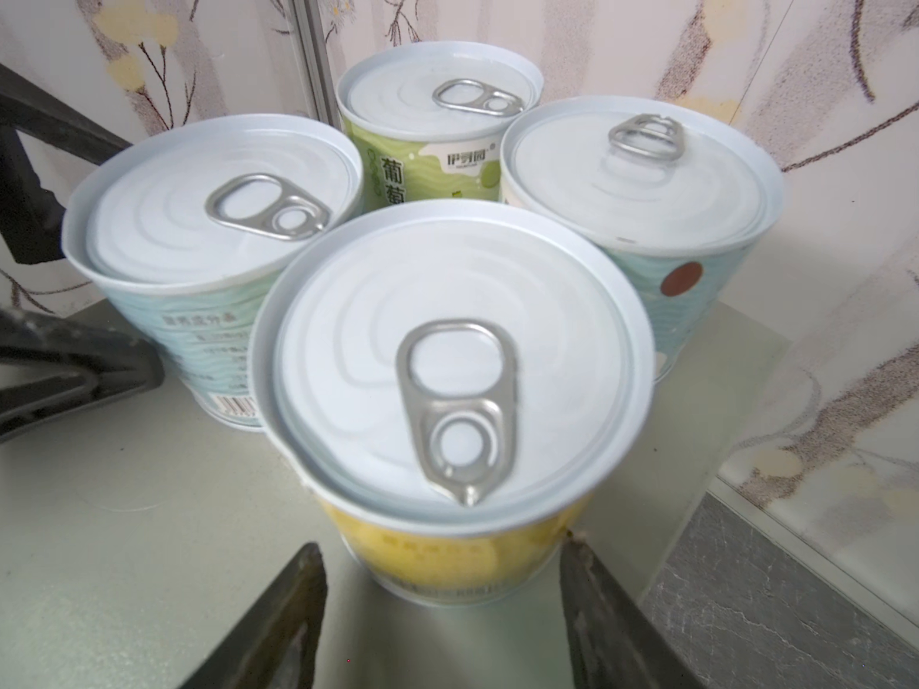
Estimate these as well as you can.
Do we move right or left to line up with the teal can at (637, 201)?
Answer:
right
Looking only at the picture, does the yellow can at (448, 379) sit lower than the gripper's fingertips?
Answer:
no
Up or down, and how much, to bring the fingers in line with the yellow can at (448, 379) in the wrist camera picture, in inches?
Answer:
up by 1.9 in
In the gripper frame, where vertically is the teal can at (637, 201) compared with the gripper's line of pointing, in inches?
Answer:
up by 2.8 in
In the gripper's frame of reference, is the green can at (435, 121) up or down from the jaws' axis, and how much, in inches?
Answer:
up by 3.5 in
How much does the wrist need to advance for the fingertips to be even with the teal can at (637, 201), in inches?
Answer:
approx. 1.9 in
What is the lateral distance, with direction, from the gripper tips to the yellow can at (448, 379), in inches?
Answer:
right by 0.1 in
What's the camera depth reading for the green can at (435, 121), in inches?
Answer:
approx. 5.4 in
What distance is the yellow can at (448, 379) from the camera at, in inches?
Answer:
approx. 2.9 in
